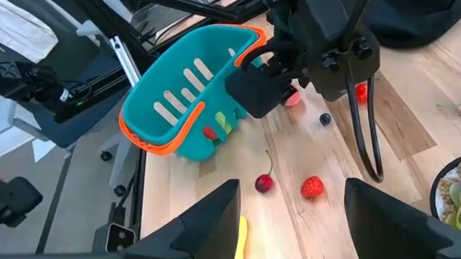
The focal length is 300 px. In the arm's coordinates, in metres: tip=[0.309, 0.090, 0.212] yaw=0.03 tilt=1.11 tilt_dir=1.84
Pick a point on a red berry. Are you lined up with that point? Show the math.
Red berry: at (312, 188)
Where the gripper would land if it went straight down: below the image
Offset right in the image ≈ -0.048 m
Offset up in the image ≈ 0.121 m
Image right, in the arm's axes = (cos(yaw), sin(yaw)) = (cos(0.03), sin(0.03)) = (1.000, 0.030)
Image up, in the arm's axes = (-sin(yaw), cos(yaw)) = (-0.030, 1.000)
Move = offset right × image right + offset up × image up = -0.048 × (1.000, 0.030) + 0.121 × (-0.030, 1.000) = (-0.052, 0.120) m
Goal = tip + move = (0.309, 0.090) + (-0.052, 0.120) = (0.257, 0.210) m
Length of the move = √((-0.052)² + 0.120²) = 0.131 m
Lined up (within 0.02 m)? 0.131 ≥ 0.02, so no
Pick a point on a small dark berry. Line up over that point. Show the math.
Small dark berry: at (324, 119)
Where the gripper would land if it went straight down: below the image
Offset right in the image ≈ -0.024 m
Offset up in the image ≈ 0.226 m
Image right, in the arm's axes = (cos(yaw), sin(yaw)) = (cos(0.03), sin(0.03)) = (1.000, 0.030)
Image up, in the arm's axes = (-sin(yaw), cos(yaw)) = (-0.030, 1.000)
Move = offset right × image right + offset up × image up = -0.024 × (1.000, 0.030) + 0.226 × (-0.030, 1.000) = (-0.031, 0.225) m
Goal = tip + move = (0.309, 0.090) + (-0.031, 0.225) = (0.278, 0.315) m
Length of the move = √((-0.031)² + 0.225²) = 0.227 m
Lined up already (within 0.02 m)? 0.227 ≥ 0.02, so no
